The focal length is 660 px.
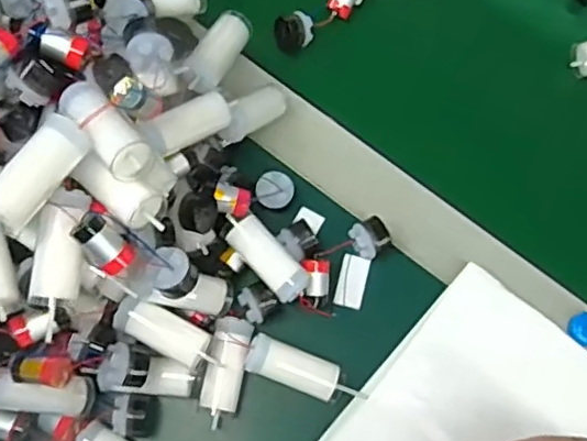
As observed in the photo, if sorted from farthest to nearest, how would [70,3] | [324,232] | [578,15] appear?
1. [578,15]
2. [324,232]
3. [70,3]

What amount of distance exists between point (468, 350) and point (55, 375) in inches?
8.48

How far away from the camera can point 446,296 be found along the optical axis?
36.5 cm

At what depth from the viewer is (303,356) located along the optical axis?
0.338 meters

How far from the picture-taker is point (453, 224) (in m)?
0.381

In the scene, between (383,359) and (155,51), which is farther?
(383,359)

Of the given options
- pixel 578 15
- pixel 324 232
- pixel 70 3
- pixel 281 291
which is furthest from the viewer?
pixel 578 15

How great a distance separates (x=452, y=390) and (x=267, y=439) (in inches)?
4.08

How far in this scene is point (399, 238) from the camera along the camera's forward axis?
0.378m

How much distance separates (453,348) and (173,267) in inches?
6.33

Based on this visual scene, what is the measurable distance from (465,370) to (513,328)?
0.035 meters

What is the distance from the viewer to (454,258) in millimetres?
372

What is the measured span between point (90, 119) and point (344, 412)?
197 millimetres

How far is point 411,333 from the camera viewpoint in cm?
36.0

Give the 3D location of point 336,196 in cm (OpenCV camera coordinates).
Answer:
(2.6, -1.4, 39.1)

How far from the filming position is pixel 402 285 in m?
0.373

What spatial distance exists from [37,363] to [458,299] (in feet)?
0.727

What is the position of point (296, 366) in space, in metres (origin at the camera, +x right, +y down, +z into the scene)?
(0.001, 0.076, 0.337)

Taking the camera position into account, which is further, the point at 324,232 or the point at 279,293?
the point at 324,232

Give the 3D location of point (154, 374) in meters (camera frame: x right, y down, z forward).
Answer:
(-0.071, 0.079, 0.334)

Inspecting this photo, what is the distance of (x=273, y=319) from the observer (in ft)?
1.201

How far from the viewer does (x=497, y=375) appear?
35.4 cm
